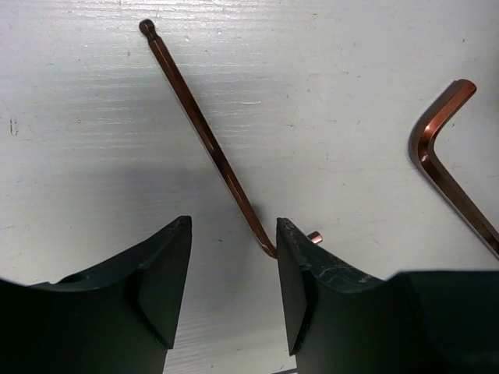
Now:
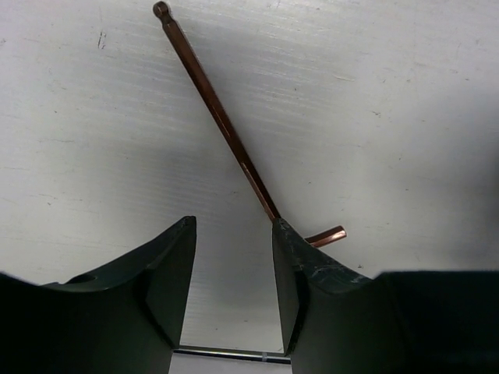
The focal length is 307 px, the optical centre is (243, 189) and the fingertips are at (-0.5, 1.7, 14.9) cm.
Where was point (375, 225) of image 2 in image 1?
[328, 223]
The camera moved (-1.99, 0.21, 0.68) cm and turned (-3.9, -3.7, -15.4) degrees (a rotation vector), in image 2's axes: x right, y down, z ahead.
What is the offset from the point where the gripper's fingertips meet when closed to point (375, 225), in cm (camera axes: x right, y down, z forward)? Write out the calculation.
Same point in image 1: (328, 223)
Lens distortion: small
With the camera's turn undone = (328, 223) rotated by (3.9, 3.7, 15.4) degrees = (339, 227)
Shift in x = 339 - 375 = -36 px
Pixels from centre = 339 - 243 = 96 px
Depth = (focal length * move right - pixels from centre * move ahead) / shift = (307 * (-1.99) - 96 * 0.68) / (-36) = (-610.93 - 65.28) / (-36) = -676.21 / (-36) = 18.8 cm
Right of the camera = (x - centre x) * depth / focal length = (375 - 243) * 18.8 / 307 = 8.1 cm
Down from the camera = (y - centre y) * depth / focal length = (225 - 189) * 18.8 / 307 = 2.2 cm
Offset = (right, down, depth) - fingertips = (8.1, 2.2, 18.8) - (-0.5, 1.7, 14.9) = (8.6, 0.5, 3.9) cm
Between the fingers? no
